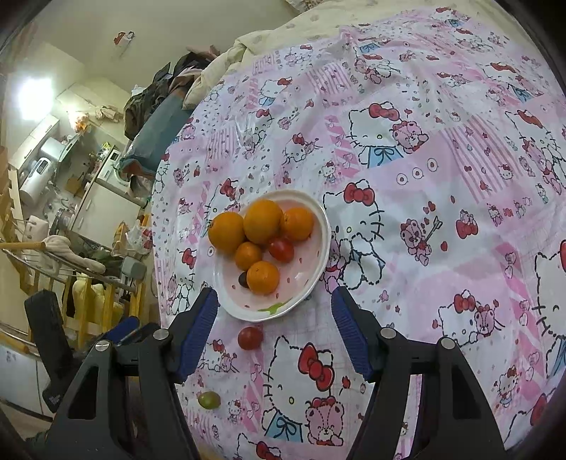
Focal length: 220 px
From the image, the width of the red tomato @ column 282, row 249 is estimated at 0.034 meters.
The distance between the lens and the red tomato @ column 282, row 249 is 0.284 meters.
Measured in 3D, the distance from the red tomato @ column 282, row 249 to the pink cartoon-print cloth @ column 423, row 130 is 0.253 meters.
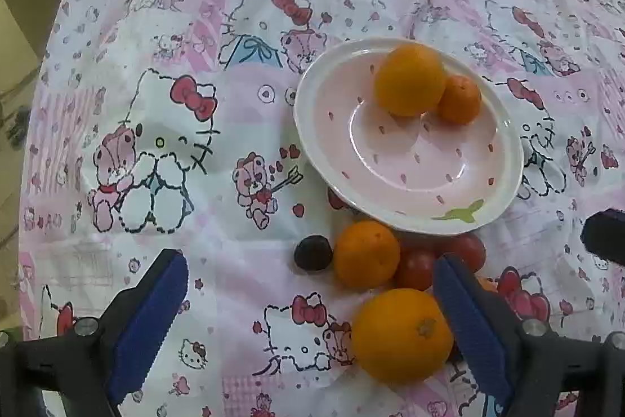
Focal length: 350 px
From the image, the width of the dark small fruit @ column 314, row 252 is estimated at 0.024 meters.
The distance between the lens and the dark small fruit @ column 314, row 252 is 0.215 meters.
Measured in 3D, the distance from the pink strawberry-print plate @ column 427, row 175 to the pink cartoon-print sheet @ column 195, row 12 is 0.272 meters.
